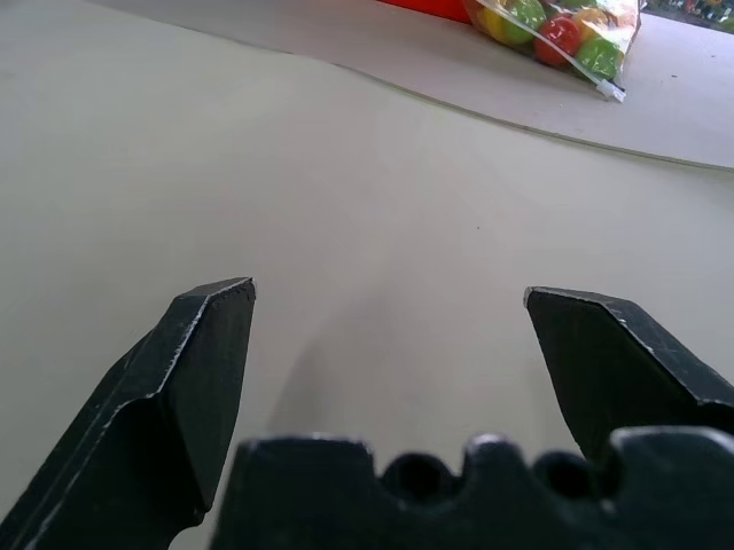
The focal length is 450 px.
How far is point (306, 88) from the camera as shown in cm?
22.9

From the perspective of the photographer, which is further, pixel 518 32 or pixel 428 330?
pixel 518 32

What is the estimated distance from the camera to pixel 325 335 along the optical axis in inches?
4.84

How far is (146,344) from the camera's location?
65 mm

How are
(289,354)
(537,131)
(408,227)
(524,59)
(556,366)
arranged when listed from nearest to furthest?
(556,366)
(289,354)
(408,227)
(537,131)
(524,59)

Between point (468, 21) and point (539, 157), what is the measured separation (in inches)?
6.67

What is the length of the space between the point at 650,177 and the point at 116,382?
234 mm

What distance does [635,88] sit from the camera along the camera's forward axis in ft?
0.943

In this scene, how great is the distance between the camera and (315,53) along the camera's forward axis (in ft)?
0.856

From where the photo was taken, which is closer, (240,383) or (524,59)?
(240,383)

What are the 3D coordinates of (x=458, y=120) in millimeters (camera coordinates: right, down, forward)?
(49, -77, 226)

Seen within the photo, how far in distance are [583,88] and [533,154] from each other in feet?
0.336

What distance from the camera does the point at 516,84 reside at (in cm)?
26.9

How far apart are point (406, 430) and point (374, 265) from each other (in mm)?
56

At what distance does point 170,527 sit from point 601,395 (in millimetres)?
70

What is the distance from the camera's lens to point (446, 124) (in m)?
0.222

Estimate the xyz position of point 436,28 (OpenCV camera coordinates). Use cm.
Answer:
(5.4, -17.7, 32.2)

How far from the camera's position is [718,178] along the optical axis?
0.217 meters

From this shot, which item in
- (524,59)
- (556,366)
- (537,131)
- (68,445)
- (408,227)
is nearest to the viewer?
(68,445)

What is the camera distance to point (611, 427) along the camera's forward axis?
0.234 ft

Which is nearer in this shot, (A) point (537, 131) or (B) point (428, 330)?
(B) point (428, 330)

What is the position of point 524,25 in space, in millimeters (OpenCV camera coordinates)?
(99, -151, 271)

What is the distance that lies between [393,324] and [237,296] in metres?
0.052
